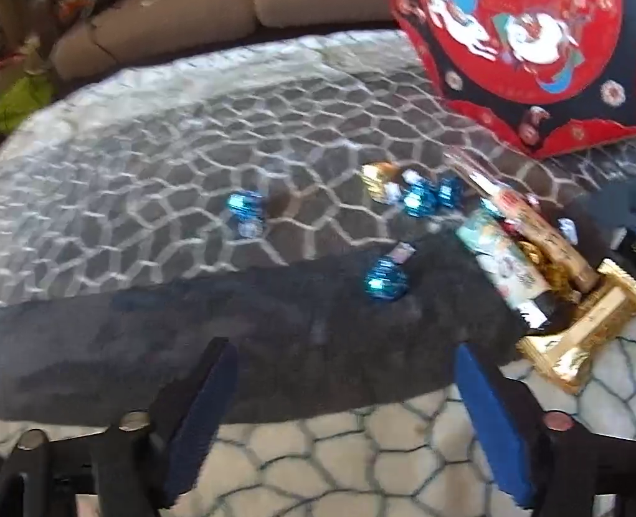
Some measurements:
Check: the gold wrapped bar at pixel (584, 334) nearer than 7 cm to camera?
No

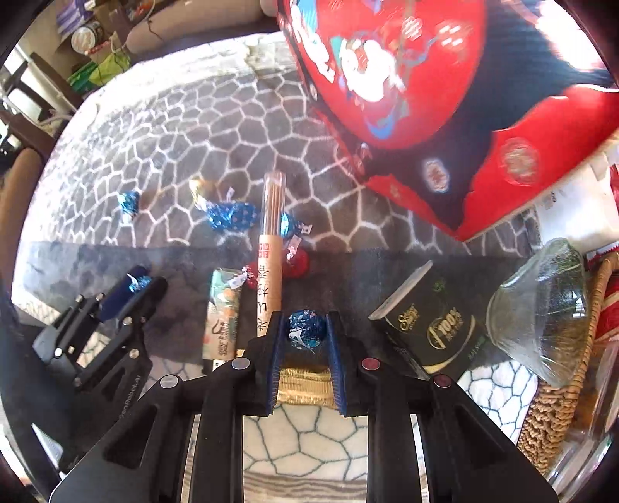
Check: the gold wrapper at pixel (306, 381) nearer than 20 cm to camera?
Yes

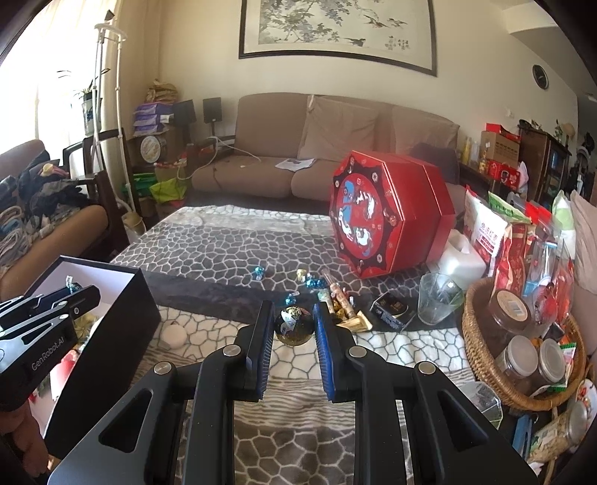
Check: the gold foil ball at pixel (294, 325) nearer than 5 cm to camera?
No

